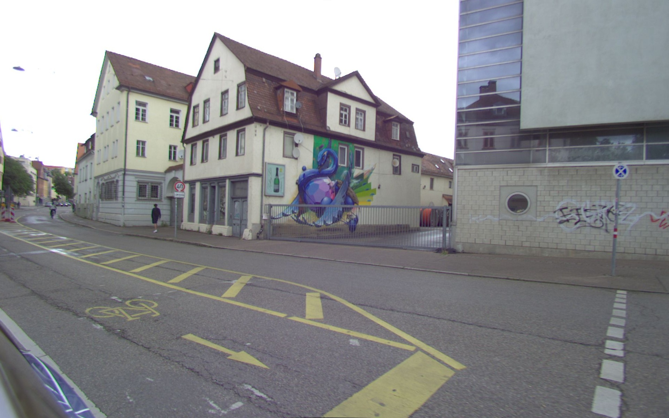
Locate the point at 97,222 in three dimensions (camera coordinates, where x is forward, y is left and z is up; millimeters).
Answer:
(34039, 22667, -1435)

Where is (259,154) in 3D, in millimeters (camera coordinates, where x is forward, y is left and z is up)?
(19752, 3946, 2965)

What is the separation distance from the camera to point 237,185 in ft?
69.9

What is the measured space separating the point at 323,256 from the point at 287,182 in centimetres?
811

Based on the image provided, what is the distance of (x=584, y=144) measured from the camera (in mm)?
13239

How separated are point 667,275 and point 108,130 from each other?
38867 mm

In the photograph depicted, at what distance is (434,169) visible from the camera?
50717 mm

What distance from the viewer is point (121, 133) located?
92.1ft

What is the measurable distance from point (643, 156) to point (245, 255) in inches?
609

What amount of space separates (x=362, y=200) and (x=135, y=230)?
1789 centimetres

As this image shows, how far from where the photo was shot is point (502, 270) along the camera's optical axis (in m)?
10.5

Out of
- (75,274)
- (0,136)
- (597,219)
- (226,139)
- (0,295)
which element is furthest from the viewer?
(0,136)

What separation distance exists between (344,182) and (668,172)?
16.1 metres

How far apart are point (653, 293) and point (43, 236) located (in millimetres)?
28163

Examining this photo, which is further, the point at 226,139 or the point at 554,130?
the point at 226,139

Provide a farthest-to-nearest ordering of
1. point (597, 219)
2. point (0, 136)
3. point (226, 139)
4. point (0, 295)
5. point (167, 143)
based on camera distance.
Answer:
point (0, 136)
point (167, 143)
point (226, 139)
point (597, 219)
point (0, 295)

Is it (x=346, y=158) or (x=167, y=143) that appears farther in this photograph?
(x=167, y=143)

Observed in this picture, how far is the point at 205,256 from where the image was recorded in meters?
13.6

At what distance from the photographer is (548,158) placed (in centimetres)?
1373

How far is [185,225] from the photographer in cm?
2599

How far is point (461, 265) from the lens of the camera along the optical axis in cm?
1154

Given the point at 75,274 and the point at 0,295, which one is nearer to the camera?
the point at 0,295

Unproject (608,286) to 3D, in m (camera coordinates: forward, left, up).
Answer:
(8.10, -6.50, -1.77)
